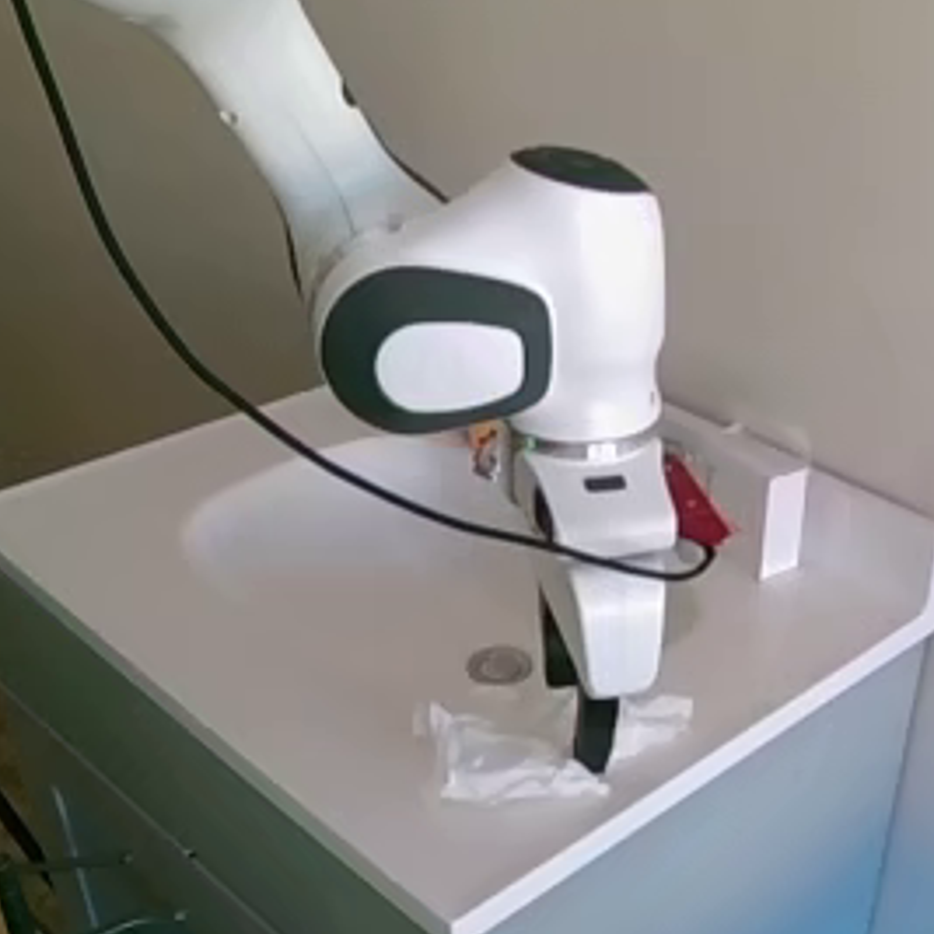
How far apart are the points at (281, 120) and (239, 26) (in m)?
0.053
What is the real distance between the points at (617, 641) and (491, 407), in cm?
13.5
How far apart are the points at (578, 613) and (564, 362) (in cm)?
12.5
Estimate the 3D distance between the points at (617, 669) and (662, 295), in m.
0.191
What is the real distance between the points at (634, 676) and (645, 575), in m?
0.056
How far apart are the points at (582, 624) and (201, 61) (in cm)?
32.3
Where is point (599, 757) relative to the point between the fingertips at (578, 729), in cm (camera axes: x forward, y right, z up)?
-4.7, 1.4, -1.5
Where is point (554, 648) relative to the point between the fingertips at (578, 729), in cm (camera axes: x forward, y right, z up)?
1.0, -1.6, 5.1
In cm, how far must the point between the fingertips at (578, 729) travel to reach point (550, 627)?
6.6
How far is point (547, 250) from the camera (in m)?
0.645
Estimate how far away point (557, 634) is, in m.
0.864
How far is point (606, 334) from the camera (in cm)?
67.0
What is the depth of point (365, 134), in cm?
70.5
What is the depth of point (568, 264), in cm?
64.9
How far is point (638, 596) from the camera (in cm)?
70.0
